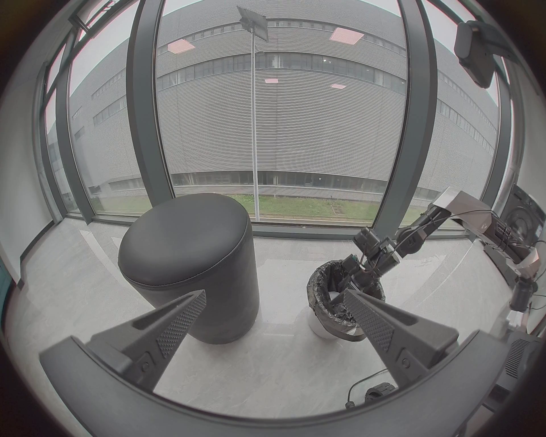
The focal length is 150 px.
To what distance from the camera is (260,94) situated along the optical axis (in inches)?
22.62

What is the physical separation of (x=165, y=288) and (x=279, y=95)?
0.82m

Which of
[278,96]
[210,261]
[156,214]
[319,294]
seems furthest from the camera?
[278,96]

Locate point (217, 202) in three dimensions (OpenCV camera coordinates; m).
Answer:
(-0.143, -0.043, 0.361)

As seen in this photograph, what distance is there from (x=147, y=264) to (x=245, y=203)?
2.435 feet

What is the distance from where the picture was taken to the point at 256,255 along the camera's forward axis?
31.89 inches

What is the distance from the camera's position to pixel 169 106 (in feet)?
1.92

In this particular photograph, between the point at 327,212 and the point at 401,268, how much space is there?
1.942 feet

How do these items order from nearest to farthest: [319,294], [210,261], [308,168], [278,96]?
[210,261] < [319,294] < [278,96] < [308,168]

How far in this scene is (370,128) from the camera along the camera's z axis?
616 mm

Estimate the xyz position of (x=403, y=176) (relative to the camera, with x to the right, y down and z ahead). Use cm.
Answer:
(71.7, -23.8, 63.3)

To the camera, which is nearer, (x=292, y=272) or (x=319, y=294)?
(x=319, y=294)

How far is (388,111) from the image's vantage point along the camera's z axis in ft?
1.79

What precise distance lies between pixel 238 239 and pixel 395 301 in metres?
0.80

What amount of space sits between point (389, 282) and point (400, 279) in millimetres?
97

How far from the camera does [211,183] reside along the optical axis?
0.84 metres

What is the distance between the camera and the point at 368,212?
0.89 m

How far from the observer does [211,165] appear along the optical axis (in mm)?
781

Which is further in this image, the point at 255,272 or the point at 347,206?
the point at 347,206

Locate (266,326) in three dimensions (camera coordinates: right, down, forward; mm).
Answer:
(-29, 410, 489)

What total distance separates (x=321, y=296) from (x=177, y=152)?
99.8 centimetres

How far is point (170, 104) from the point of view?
57.7cm

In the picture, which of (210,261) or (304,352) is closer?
(210,261)
